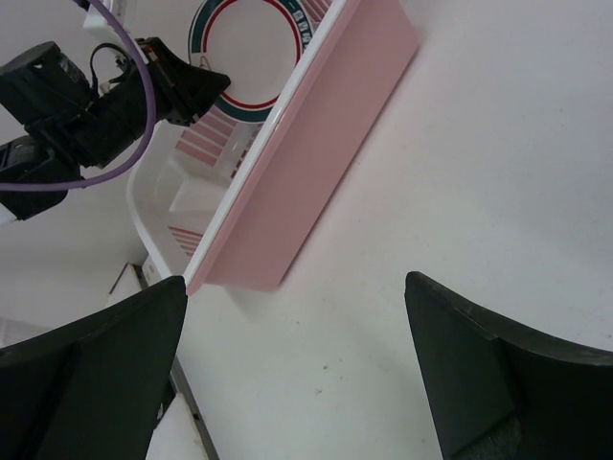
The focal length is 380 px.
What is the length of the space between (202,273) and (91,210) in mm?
513

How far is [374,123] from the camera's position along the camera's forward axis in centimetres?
48.3

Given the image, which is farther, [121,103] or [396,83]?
[396,83]

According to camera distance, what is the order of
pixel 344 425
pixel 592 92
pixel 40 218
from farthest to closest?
pixel 40 218 > pixel 344 425 > pixel 592 92

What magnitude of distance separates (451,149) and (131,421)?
383 mm

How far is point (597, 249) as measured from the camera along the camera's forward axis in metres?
0.285

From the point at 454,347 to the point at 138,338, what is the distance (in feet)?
0.284

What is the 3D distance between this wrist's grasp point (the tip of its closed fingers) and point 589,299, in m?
0.253

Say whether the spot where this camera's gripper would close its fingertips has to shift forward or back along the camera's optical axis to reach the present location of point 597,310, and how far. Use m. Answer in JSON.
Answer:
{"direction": "forward", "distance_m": 0.125}

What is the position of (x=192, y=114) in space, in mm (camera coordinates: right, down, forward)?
(-137, -141, 450)

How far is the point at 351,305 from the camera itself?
426 millimetres

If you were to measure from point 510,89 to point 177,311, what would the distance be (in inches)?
15.03

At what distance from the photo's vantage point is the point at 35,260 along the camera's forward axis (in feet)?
2.505

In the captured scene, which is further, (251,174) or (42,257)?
(42,257)

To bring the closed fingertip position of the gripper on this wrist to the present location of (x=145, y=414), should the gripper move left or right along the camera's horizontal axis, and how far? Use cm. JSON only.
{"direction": "left", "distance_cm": 4.3}

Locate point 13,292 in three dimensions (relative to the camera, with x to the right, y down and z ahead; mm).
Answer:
(-607, 123, 771)

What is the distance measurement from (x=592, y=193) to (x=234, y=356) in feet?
1.501

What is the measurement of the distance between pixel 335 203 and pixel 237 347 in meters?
0.248

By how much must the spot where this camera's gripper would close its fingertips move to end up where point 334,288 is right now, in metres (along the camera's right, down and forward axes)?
(0.037, 0.047, 0.300)

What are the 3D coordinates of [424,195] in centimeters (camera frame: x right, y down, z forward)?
(12.4, -4.0, 40.4)

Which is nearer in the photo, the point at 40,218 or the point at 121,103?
the point at 121,103

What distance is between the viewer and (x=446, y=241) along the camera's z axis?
1.216ft

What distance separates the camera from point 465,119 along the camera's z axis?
39.8cm

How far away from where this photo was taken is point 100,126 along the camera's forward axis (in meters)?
0.384

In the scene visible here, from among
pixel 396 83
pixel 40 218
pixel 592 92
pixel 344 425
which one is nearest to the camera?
pixel 592 92

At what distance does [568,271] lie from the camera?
0.293 m

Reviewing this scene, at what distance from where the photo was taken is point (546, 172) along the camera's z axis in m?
0.326
